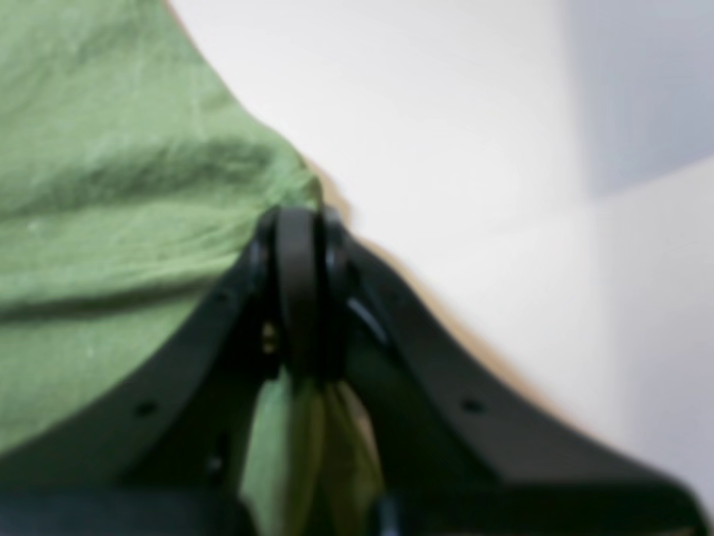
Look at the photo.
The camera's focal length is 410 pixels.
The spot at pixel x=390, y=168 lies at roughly 12.0 centimeters from the camera.
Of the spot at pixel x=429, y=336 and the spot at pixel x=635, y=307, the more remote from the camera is the spot at pixel x=635, y=307.
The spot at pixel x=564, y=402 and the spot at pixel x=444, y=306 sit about 3.6 centimeters from each other.
